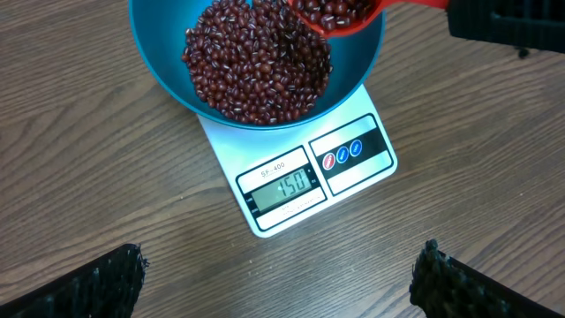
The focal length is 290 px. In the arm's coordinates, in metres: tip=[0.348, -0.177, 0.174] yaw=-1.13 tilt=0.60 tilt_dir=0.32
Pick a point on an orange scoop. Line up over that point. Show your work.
Orange scoop: at (357, 26)
Where the gripper would land: (266, 222)
Error right in the picture ≈ 0.039 m
Error up in the picture ≈ 0.106 m
Picture right, in the arm's axes = (cos(yaw), sin(yaw)) = (cos(-1.13), sin(-1.13)) = (0.427, -0.904)
Picture up, in the arm's axes = (-sin(yaw), cos(yaw)) = (0.904, 0.427)
Move = error right × picture right + error up × picture up = 0.039 × (0.427, -0.904) + 0.106 × (0.904, 0.427) = (0.112, 0.010) m
Goal = tip + move = (0.348, -0.177) + (0.112, 0.010) = (0.460, -0.167) m
Length of the move = √(0.112² + 0.010²) = 0.112 m
Lined up to begin with (within 0.02 m)? 0.112 ≥ 0.02, so no
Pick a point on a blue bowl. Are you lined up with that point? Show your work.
Blue bowl: at (161, 18)
Where the gripper would land: (266, 222)
Error right in the picture ≈ -0.082 m
Error up in the picture ≈ 0.152 m
Picture right, in the arm's axes = (cos(yaw), sin(yaw)) = (cos(-1.13), sin(-1.13)) = (0.427, -0.904)
Picture up, in the arm's axes = (-sin(yaw), cos(yaw)) = (0.904, 0.427)
Move = error right × picture right + error up × picture up = -0.082 × (0.427, -0.904) + 0.152 × (0.904, 0.427) = (0.102, 0.139) m
Goal = tip + move = (0.348, -0.177) + (0.102, 0.139) = (0.450, -0.038) m
Length of the move = √(0.102² + 0.139²) = 0.172 m
Lined up (within 0.02 m)? 0.172 ≥ 0.02, so no
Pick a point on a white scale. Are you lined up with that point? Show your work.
White scale: at (298, 167)
Where the gripper would land: (266, 222)
Error right in the picture ≈ 0.029 m
Error up in the picture ≈ 0.049 m
Picture right, in the arm's axes = (cos(yaw), sin(yaw)) = (cos(-1.13), sin(-1.13)) = (0.427, -0.904)
Picture up, in the arm's axes = (-sin(yaw), cos(yaw)) = (0.904, 0.427)
Move = error right × picture right + error up × picture up = 0.029 × (0.427, -0.904) + 0.049 × (0.904, 0.427) = (0.057, -0.005) m
Goal = tip + move = (0.348, -0.177) + (0.057, -0.005) = (0.405, -0.182) m
Length of the move = √(0.057² + (-0.005)²) = 0.057 m
Lined up (within 0.02 m)? 0.057 ≥ 0.02, so no
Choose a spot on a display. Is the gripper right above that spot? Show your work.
Display: at (287, 186)
Where the gripper would land: (266, 222)
Error right in the picture ≈ 0.018 m
Error up in the picture ≈ 0.031 m
Picture right, in the arm's axes = (cos(yaw), sin(yaw)) = (cos(-1.13), sin(-1.13)) = (0.427, -0.904)
Picture up, in the arm's axes = (-sin(yaw), cos(yaw)) = (0.904, 0.427)
Move = error right × picture right + error up × picture up = 0.018 × (0.427, -0.904) + 0.031 × (0.904, 0.427) = (0.036, -0.003) m
Goal = tip + move = (0.348, -0.177) + (0.036, -0.003) = (0.384, -0.180) m
Length of the move = √(0.036² + (-0.003)²) = 0.036 m
Lined up (within 0.02 m)? 0.036 ≥ 0.02, so no
